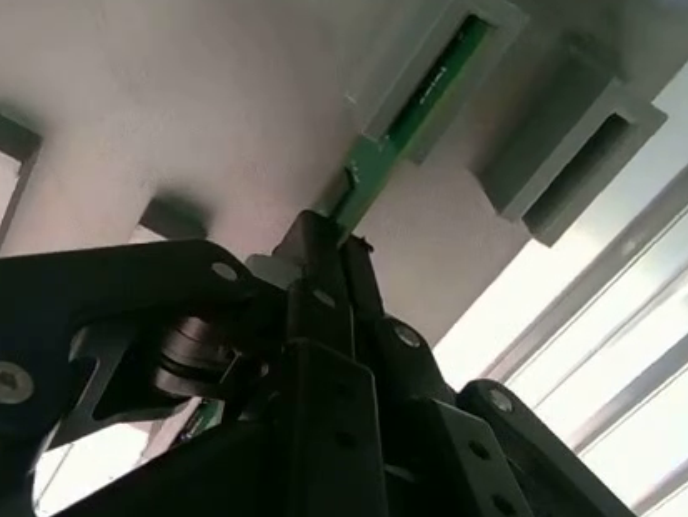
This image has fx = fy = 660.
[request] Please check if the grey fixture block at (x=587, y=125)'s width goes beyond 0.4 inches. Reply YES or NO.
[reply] YES
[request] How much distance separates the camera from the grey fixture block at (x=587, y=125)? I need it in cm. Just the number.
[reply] 13.3
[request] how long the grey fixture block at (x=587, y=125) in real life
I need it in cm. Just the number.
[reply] 3.3
